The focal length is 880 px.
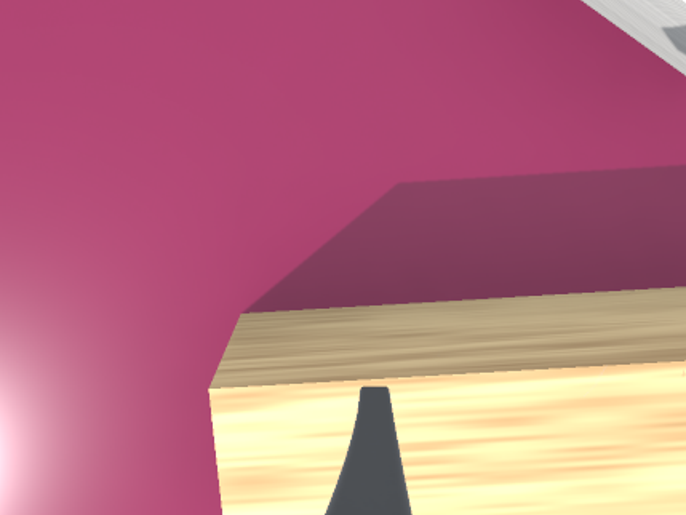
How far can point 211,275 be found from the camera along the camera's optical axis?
0.772 feet

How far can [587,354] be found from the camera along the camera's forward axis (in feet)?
0.627

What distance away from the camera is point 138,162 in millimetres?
228

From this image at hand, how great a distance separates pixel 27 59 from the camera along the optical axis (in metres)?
0.222

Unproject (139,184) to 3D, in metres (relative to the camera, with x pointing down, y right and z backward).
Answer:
(-0.019, -0.053, -0.230)

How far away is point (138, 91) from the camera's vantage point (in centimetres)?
22.4

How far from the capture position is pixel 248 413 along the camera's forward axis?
188 millimetres

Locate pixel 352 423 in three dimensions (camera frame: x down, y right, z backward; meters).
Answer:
(0.035, 0.002, -0.188)

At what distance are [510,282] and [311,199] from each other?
57mm

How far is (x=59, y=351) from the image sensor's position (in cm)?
24.1

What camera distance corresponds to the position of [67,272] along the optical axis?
23.6 centimetres

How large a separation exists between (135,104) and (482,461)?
0.400 feet
